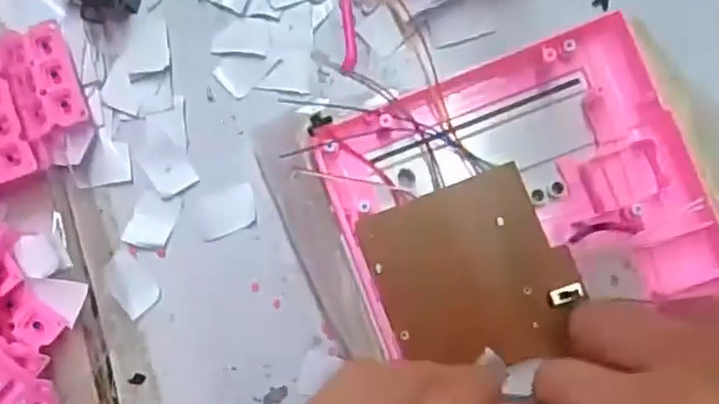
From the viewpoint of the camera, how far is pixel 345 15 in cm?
33.5

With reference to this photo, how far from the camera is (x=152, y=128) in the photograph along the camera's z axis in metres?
0.336

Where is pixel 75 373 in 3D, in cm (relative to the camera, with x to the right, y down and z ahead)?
(-12.8, 7.8, 30.6)

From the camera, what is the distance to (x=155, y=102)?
0.336 metres

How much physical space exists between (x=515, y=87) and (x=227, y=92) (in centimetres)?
13.4

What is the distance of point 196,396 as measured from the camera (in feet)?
1.048

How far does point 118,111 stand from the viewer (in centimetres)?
33.6

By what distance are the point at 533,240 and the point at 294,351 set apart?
0.119 meters

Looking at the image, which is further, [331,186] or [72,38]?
[72,38]

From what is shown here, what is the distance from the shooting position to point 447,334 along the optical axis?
279 millimetres

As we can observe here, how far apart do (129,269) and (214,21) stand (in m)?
0.127

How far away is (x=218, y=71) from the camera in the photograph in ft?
1.098

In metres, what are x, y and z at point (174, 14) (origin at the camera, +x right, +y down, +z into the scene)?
(-0.090, -0.091, 0.340)

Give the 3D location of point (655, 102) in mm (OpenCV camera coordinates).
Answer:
(112, -38, 277)

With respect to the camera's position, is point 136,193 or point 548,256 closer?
point 548,256

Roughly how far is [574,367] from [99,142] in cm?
23.6

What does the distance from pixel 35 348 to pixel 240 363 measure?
3.53 inches

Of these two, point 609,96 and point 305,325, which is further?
point 305,325

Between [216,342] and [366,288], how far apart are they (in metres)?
0.086

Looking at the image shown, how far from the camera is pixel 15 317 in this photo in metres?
0.291

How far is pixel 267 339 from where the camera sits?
1.053 ft
